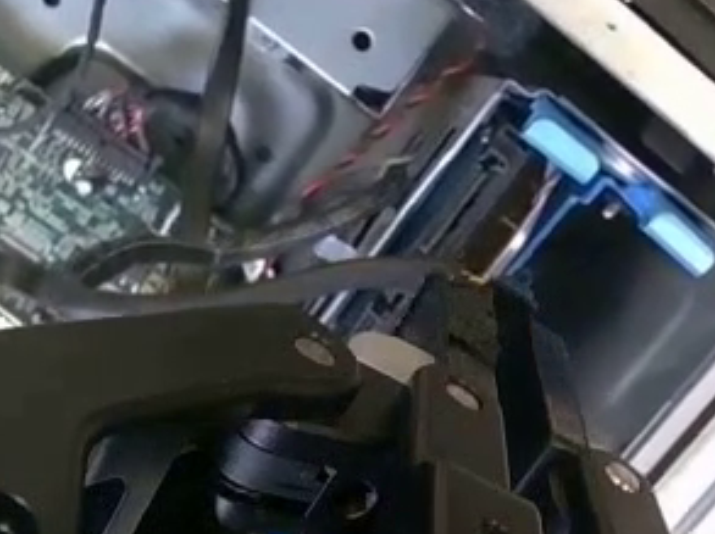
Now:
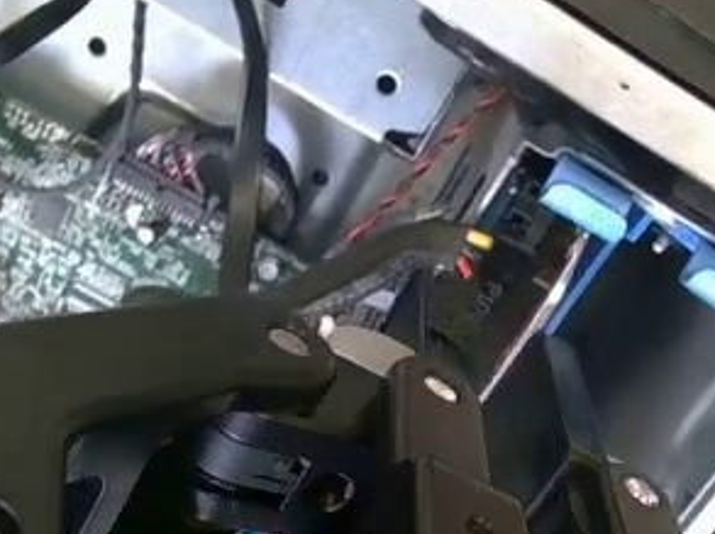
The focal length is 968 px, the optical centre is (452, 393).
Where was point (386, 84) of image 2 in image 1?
[361, 40]
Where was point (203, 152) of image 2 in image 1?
[153, 109]
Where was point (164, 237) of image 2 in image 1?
[101, 194]
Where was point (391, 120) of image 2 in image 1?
[362, 77]
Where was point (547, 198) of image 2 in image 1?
[528, 134]
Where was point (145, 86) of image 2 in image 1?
[98, 41]
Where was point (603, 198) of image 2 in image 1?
[579, 139]
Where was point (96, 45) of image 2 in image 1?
out of view
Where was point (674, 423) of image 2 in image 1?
[607, 387]
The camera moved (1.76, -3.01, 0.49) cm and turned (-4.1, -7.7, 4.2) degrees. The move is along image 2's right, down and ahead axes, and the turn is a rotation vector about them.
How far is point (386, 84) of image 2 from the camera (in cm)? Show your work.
In image 1: (361, 40)
Lens distortion: small
With the camera's turn undone = (361, 40) rotated by (4.1, 7.7, -4.2) degrees = (462, -35)
Shift in y = -35 - 84 = -119 px
Pixels from centre = -35 - 393 = -428 px
Depth = (focal length * move down - pixels from centre * move ahead) / shift = (968 * (-3.01) - (-428) * 0.49) / (-119) = (-2913.68 - (-209.72)) / (-119) = -2703.96 / (-119) = 22.7 cm
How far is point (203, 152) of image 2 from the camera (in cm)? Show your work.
In image 1: (153, 109)
Lens distortion: small
With the camera's turn undone = (153, 109) rotated by (4.1, 7.7, -4.2) degrees = (263, 61)
Shift in y = 61 - 152 = -91 px
Pixels from centre = 61 - 393 = -332 px
Depth = (focal length * move down - pixels from centre * move ahead) / shift = (968 * (-3.01) - (-332) * 0.49) / (-91) = (-2913.68 - (-162.68)) / (-91) = -2751 / (-91) = 30.2 cm
